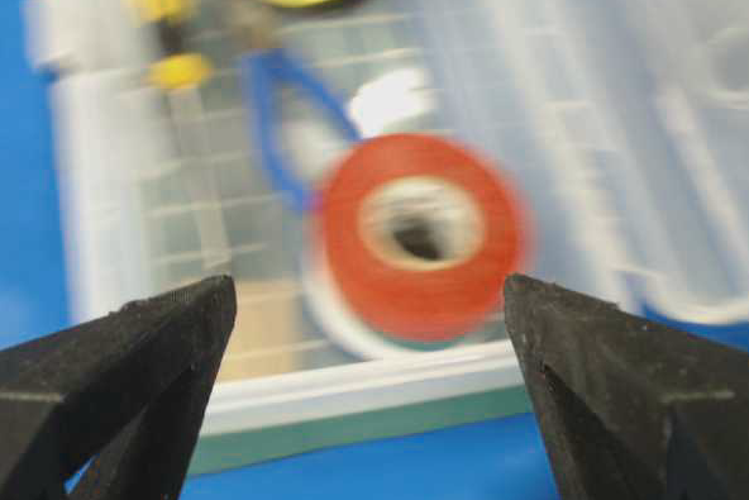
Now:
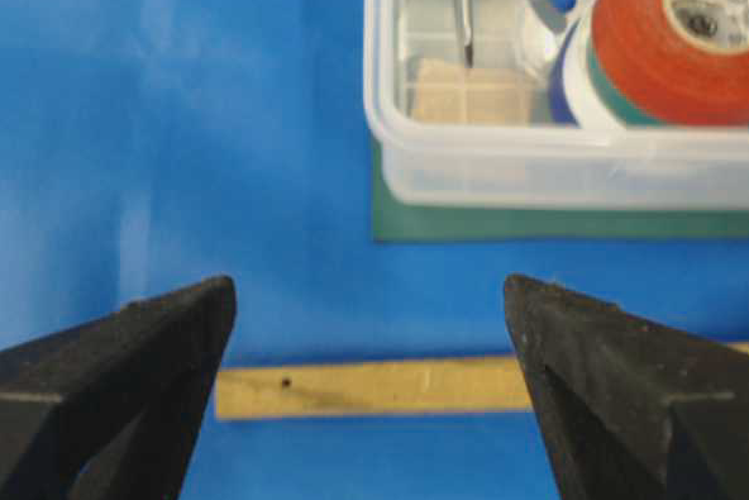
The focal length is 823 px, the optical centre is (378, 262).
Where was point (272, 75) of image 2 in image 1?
[35, 329]
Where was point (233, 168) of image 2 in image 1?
hidden
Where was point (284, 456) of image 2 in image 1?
out of view
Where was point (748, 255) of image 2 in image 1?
[519, 433]
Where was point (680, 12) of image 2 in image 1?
[395, 239]
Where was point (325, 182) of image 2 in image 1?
hidden
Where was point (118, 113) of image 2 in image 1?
out of view
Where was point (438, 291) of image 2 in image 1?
out of view
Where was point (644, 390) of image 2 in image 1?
on the gripper
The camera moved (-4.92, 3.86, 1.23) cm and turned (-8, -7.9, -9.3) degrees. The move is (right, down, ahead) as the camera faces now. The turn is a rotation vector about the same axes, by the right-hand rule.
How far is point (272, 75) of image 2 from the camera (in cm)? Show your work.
In image 1: (35, 329)
Lens distortion: small
Without the rotation = (35, 329) rotated by (8, 7.9, 9.3) degrees = (164, 169)
Parallax in x = 164 - 272 = -108 px
Pixels from centre = 164 - 378 = -214 px
Depth = (focal length * move right - pixels from centre * move ahead) / parallax = (823 * (-4.92) - (-214) * 1.23) / (-108) = (-4049.16 - (-263.22)) / (-108) = -3785.94 / (-108) = 35.1 cm
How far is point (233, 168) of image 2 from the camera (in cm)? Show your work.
In image 1: hidden, so can't triangulate
Depth ~ 33.5 cm
